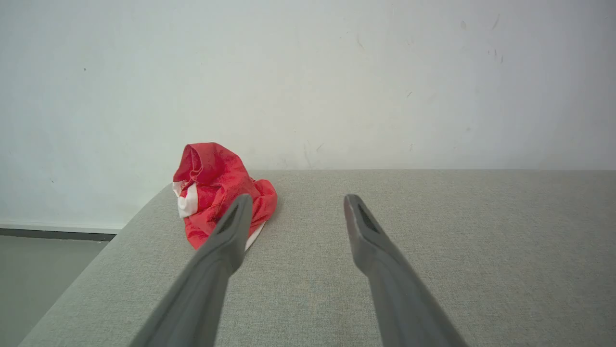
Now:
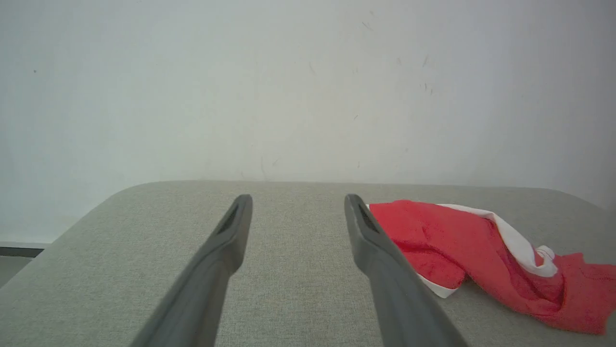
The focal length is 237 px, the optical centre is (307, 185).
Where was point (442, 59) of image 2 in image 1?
[515, 19]
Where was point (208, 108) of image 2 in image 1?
[249, 95]
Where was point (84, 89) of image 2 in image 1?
[131, 85]
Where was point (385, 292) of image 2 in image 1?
on the gripper
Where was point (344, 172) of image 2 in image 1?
[393, 156]
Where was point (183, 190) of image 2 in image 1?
hidden
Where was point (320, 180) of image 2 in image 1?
[367, 166]
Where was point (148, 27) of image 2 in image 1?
[186, 15]
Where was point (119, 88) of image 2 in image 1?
[162, 81]
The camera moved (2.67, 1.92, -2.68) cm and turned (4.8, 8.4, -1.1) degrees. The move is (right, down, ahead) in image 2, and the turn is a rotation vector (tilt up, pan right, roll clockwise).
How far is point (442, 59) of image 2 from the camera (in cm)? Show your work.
Match in image 1: (515, 19)
Lens distortion: too large to triangulate
Depth by eye ≈ 53.3 cm
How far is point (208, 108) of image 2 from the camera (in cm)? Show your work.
Match in image 1: (249, 95)
Lens distortion: small
With the camera's turn undone = (249, 95) rotated by (-4.8, -8.4, 1.1) degrees = (214, 112)
Parallax in x = 214 - 208 = 6 px, too small to triangulate
Depth by eye ≈ 56.8 cm
